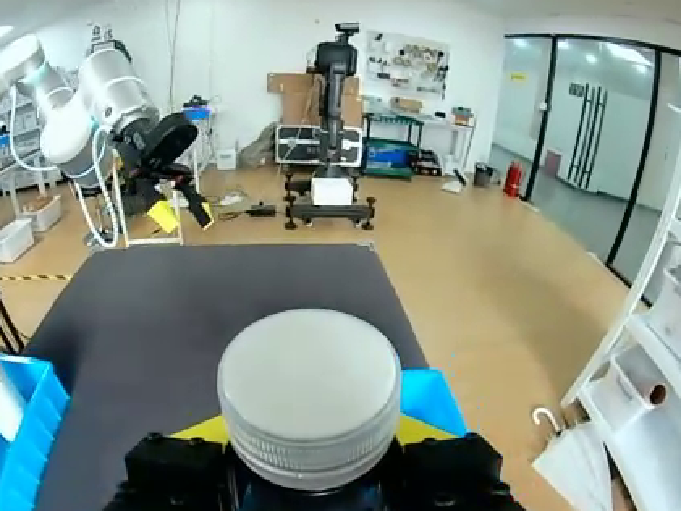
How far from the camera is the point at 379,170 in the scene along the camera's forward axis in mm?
3923

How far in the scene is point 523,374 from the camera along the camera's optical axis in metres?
1.461

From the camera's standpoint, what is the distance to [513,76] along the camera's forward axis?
12.958ft

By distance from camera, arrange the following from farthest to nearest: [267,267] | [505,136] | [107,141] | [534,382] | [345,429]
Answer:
[505,136] > [534,382] > [267,267] > [107,141] > [345,429]

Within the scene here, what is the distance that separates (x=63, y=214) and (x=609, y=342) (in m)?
4.196

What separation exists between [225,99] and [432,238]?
2.999m

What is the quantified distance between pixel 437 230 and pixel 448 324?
1.208 m

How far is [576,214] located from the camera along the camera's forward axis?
125.50 inches

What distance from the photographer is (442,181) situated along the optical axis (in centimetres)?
408.1

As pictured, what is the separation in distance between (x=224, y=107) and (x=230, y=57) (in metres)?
0.659

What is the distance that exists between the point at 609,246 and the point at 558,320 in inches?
66.12

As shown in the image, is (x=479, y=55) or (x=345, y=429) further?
(x=479, y=55)

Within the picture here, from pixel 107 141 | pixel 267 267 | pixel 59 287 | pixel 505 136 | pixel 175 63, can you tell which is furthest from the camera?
pixel 505 136

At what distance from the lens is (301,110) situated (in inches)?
147.69

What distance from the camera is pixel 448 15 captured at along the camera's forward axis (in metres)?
3.612

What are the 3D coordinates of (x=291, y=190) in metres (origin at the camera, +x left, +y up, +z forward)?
(0.430, 0.592, 3.018)

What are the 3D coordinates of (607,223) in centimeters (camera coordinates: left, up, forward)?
(-275.0, 40.5, 273.7)

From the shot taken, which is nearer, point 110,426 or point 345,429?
point 345,429

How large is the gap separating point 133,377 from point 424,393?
1.310ft

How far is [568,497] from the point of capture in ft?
2.765

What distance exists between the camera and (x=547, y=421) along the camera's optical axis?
1.199 metres

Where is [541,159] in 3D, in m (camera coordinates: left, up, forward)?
(-2.542, 1.282, 3.708)

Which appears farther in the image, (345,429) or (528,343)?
(528,343)
